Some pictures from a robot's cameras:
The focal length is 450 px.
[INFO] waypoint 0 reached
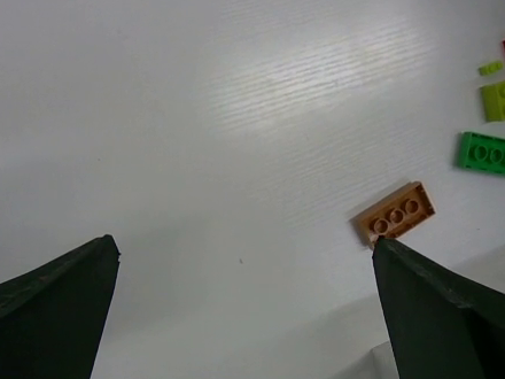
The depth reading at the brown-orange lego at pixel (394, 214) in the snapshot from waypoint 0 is 15.0 in.
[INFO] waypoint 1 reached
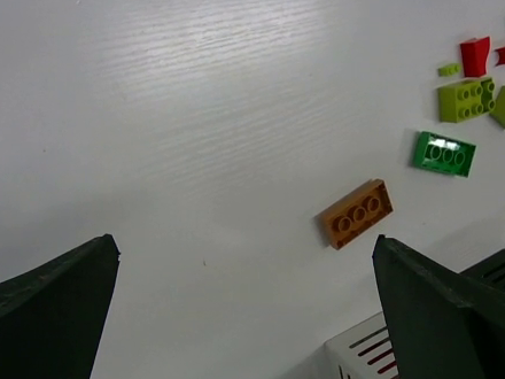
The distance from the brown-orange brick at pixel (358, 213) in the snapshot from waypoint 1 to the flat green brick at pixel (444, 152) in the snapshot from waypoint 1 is 4.0 in.
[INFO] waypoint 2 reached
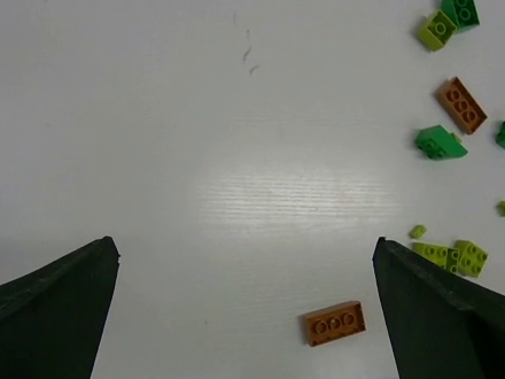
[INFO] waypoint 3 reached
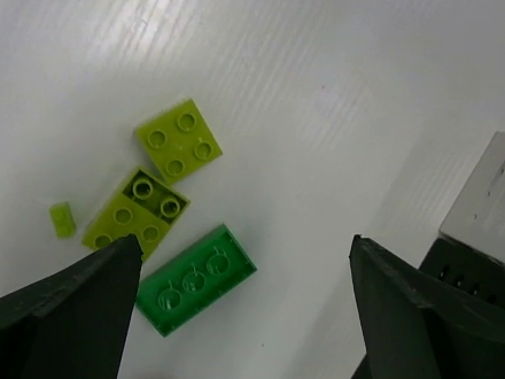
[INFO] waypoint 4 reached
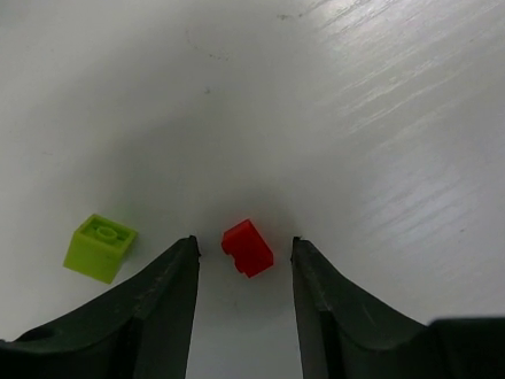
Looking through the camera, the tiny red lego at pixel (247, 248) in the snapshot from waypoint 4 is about 5.8 in away.
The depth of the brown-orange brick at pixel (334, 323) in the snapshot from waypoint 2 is 18.6 in.
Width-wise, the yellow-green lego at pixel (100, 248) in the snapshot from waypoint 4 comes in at 0.6 in.
